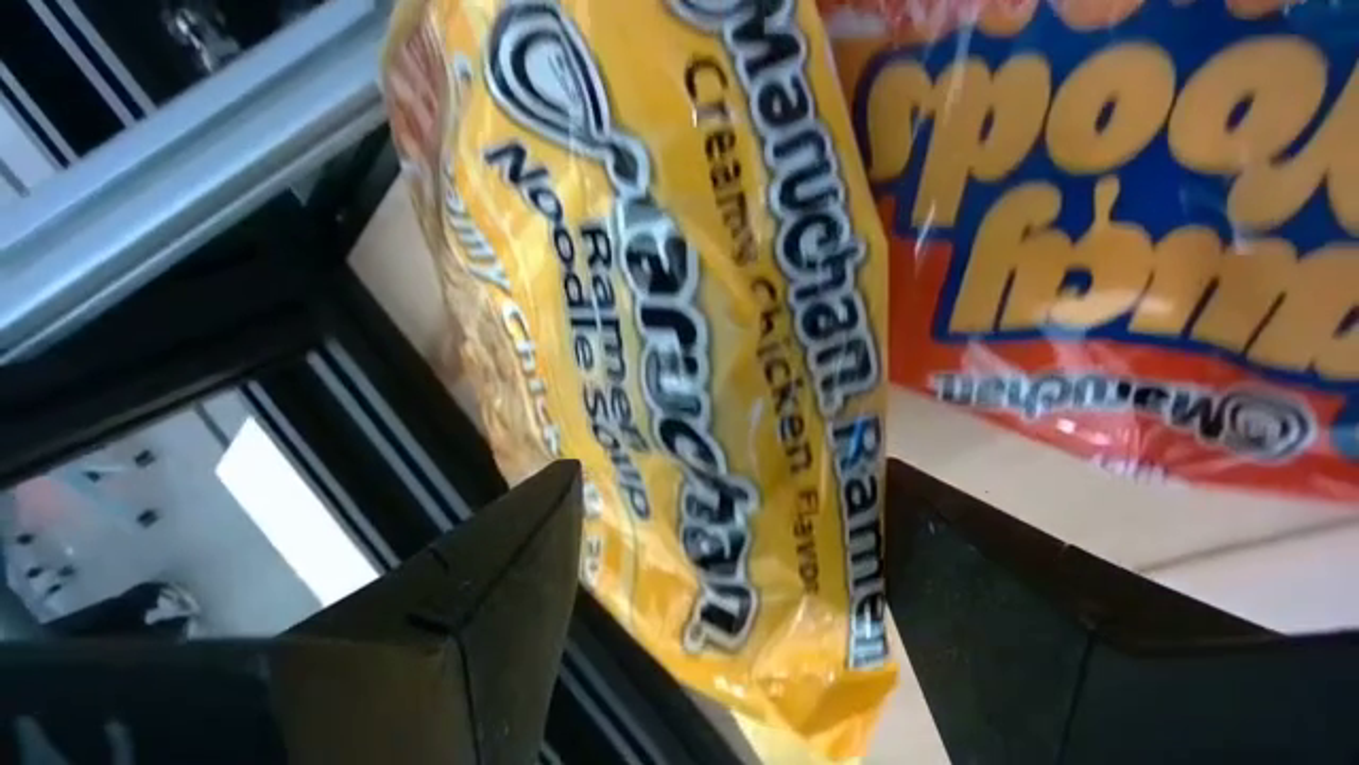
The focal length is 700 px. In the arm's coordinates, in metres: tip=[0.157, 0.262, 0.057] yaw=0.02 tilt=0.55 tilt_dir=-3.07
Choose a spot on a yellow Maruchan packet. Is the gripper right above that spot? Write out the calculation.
Yellow Maruchan packet: pixel (680, 338)
Spot straight below the gripper: (741, 498)
Error right in the image ≈ -0.004 m
Error up in the image ≈ 0.028 m
Image right, in the arm's axes = (cos(yaw), sin(yaw)) = (cos(0.02), sin(0.02)) = (1.000, 0.020)
Image up, in the arm's axes = (-sin(yaw), cos(yaw)) = (-0.020, 1.000)
Move = error right × image right + error up × image up = -0.004 × (1.000, 0.020) + 0.028 × (-0.020, 1.000) = (-0.005, 0.028) m
Target = tip + move = (0.157, 0.262) + (-0.005, 0.028) = (0.152, 0.290) m
Distance to move = √((-0.005)² + 0.028²) = 0.028 m
Lined up (within 0.02 m)? 0.028 ≥ 0.02, so no
